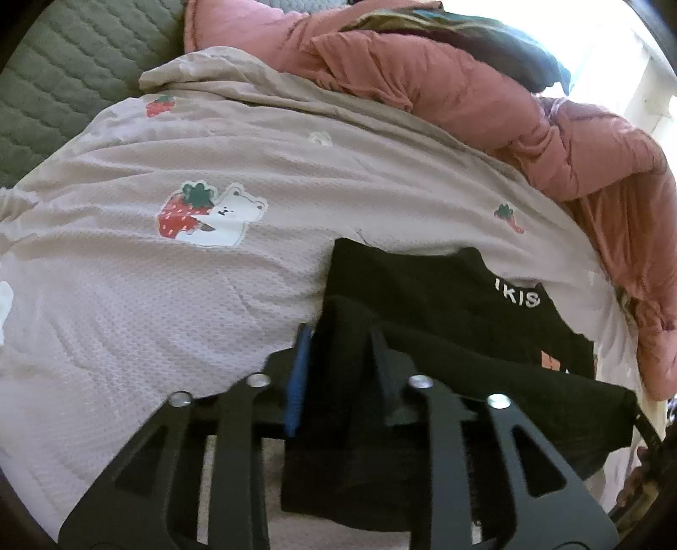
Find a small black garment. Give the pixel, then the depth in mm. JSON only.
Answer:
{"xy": [444, 305], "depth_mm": 208}

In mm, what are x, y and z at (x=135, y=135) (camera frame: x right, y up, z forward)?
(-252, 167, 217)

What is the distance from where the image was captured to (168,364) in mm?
130

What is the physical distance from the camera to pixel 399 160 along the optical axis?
332 millimetres

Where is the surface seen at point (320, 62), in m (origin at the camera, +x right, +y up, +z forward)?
(-0.029, 0.342, 0.330)

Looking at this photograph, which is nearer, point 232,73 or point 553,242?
point 232,73

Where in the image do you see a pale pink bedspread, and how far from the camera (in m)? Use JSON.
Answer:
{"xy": [169, 317], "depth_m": 0.148}

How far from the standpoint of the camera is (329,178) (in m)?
0.258

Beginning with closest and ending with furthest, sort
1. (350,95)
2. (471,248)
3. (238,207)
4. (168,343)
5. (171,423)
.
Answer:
(171,423)
(168,343)
(238,207)
(471,248)
(350,95)

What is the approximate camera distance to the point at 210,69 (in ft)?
0.979

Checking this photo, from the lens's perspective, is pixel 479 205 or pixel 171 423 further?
pixel 479 205

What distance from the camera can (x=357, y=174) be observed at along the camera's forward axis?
28.4 centimetres

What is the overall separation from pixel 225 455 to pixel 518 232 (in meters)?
0.426

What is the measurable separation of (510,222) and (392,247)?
245 mm

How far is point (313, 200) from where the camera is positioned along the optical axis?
244 millimetres

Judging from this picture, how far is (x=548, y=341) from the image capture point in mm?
224

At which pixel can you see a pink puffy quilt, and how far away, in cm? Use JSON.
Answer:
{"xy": [466, 93], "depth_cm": 33.1}

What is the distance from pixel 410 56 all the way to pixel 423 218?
283 mm

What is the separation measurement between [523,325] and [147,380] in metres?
0.336

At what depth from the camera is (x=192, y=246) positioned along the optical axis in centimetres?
18.1
